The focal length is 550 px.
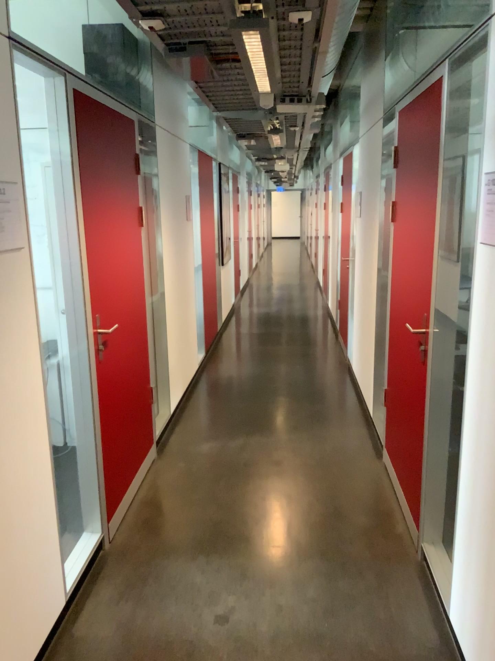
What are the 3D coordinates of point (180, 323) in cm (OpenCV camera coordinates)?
(-55, 0, 459)

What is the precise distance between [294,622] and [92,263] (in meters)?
1.74

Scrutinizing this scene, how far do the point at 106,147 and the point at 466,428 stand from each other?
6.72 feet

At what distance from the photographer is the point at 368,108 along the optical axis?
12.7 ft

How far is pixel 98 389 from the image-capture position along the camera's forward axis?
8.44 ft

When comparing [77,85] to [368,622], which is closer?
[368,622]

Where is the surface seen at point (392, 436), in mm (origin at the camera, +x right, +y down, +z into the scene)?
(800, 621, 3035)

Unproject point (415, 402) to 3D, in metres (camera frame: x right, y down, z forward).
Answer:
(0.81, 0.38, 2.66)

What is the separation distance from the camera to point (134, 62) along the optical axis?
367 centimetres

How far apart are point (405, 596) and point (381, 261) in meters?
2.08

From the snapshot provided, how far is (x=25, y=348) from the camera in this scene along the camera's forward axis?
1.83m

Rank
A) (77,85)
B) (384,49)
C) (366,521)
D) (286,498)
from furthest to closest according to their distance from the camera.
(384,49)
(286,498)
(366,521)
(77,85)

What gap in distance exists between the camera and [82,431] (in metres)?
2.50

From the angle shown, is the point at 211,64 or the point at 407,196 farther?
the point at 211,64

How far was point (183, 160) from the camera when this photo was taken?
184 inches

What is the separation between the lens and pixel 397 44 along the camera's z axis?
343cm

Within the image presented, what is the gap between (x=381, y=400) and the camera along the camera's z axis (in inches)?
137

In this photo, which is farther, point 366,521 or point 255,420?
point 255,420

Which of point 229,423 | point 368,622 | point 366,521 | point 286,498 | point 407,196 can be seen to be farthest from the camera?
point 229,423

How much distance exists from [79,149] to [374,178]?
2.15 meters

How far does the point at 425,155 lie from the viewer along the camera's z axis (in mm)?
2459

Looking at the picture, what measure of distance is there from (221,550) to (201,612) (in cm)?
42

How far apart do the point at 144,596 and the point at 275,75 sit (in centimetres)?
261
